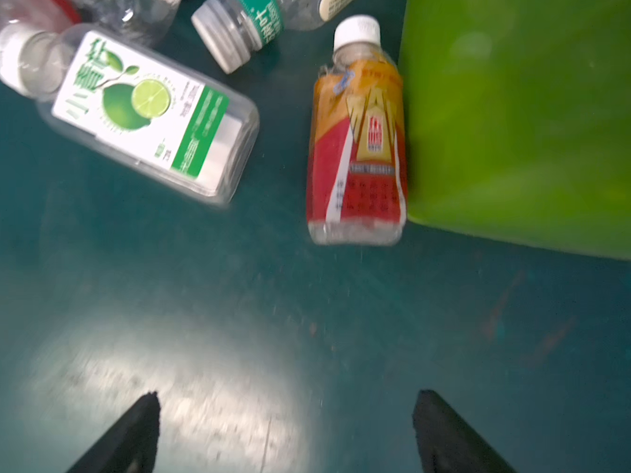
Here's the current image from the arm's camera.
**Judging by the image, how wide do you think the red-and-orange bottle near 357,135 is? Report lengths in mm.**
55 mm

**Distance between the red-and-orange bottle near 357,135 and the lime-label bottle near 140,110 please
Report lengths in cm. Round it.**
My estimate is 13 cm.

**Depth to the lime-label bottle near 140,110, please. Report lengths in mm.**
Somewhere near 190 mm.

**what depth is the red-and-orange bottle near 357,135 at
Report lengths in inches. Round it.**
It's about 7 in away.

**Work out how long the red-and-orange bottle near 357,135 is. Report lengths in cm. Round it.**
About 13 cm.

